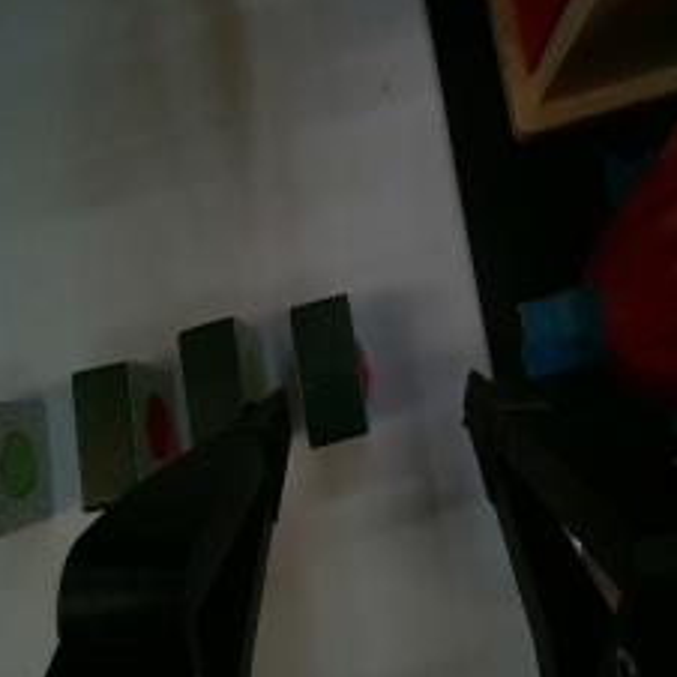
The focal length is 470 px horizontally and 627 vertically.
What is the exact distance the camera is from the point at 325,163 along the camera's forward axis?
197mm

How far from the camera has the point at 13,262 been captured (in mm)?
203

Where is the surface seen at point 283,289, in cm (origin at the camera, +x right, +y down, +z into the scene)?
(-2.3, -1.5, 19.5)

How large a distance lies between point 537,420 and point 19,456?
183 millimetres

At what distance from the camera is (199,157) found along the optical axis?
0.20m

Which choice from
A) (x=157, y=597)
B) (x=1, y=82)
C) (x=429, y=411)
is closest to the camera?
(x=157, y=597)

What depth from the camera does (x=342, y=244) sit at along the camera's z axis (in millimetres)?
195

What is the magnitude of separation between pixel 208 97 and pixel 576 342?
17.2 centimetres

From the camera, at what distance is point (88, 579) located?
0.07 meters

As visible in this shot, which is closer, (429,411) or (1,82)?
(429,411)

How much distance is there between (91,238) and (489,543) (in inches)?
7.49

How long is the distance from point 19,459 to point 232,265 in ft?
0.32

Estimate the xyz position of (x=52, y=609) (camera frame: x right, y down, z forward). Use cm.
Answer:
(-11.6, 8.3, 19.2)

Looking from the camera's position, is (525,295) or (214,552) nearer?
(214,552)

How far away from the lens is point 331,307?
0.16 metres

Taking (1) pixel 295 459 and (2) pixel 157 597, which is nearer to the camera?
(2) pixel 157 597

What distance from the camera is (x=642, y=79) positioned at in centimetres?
19.2

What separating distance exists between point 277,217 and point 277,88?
42 millimetres

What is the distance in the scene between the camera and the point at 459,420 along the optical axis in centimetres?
18.6

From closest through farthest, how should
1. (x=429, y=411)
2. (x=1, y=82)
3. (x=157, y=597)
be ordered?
(x=157, y=597) < (x=429, y=411) < (x=1, y=82)

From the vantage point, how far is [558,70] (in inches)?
6.97

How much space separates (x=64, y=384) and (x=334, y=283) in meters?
0.12

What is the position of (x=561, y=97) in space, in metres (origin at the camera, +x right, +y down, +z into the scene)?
(0.092, -0.075, 0.190)
